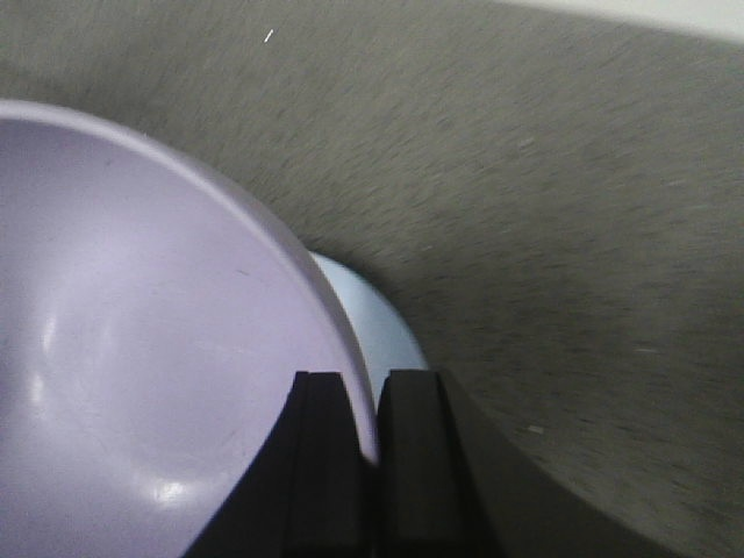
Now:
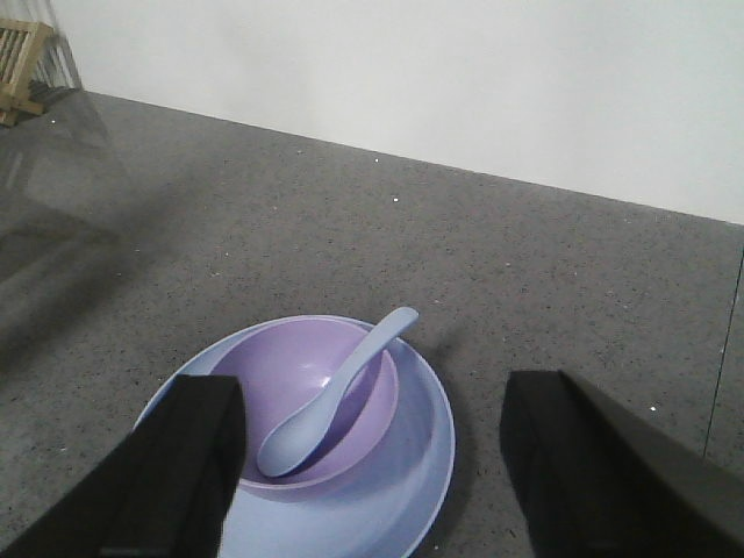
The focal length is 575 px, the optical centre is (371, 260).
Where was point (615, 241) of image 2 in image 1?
[709, 96]
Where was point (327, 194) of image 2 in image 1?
[289, 28]
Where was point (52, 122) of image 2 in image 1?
out of view
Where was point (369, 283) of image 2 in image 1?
[342, 175]
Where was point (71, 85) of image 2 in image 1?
out of view
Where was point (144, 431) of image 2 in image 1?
on the gripper
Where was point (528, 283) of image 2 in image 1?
[571, 171]
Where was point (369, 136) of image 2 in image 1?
out of view
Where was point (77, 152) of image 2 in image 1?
out of view
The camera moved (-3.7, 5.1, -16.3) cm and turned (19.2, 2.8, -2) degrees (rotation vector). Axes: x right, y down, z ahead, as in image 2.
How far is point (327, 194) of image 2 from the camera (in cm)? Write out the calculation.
In image 1: (289, 28)
Lens distortion: small
Corrected for the turn = (289, 28) rotated by (-19.2, -2.8, 2) degrees = (271, 228)
Disparity in x = 271 − 327 = -56 px
Pixels from centre = 271 − 371 = -100 px
Depth = (focal length × move right − pixels from centre × move ahead) ÷ disparity = (575 × (-3.7) − (-100) × (-16.3)) ÷ (-56) = (-2127.5 − 1630) ÷ (-56) = -3757.5 ÷ (-56) = 67.1 cm
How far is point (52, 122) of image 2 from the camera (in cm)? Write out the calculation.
In image 1: out of view, so can't triangulate
Depth ≈ 90.1 cm
